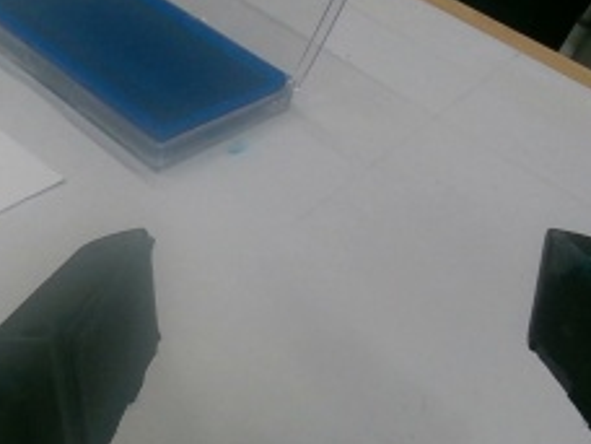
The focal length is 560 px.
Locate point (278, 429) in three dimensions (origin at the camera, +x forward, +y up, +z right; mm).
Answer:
(160, -60, -5)

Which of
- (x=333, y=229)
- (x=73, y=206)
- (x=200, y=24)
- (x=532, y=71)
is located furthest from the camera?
(x=532, y=71)

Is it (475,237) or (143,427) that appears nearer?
(143,427)

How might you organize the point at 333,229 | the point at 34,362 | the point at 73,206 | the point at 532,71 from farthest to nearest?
the point at 532,71 → the point at 333,229 → the point at 73,206 → the point at 34,362

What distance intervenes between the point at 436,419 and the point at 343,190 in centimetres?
10.9

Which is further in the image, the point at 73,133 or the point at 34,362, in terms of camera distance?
the point at 73,133

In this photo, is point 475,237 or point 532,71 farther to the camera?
point 532,71

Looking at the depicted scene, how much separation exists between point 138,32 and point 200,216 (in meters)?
0.113

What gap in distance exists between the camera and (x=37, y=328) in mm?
67

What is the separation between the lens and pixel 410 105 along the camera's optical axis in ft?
1.050

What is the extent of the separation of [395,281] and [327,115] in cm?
11.0

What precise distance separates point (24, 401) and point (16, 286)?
12.1 cm

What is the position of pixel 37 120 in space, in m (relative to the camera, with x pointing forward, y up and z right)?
(0.233, 0.041, -0.106)

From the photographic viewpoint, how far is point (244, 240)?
21.3cm

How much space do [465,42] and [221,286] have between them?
300 millimetres

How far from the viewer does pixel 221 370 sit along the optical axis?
17.0 cm

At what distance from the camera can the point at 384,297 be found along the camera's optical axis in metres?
0.208

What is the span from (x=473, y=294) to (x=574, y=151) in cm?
15.8

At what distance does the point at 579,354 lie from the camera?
0.087 metres

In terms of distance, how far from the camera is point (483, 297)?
221 mm

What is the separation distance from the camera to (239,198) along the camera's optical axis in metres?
0.229

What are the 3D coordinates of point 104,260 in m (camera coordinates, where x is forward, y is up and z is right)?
(0.085, -0.006, -0.029)

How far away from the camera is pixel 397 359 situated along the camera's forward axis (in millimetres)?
188
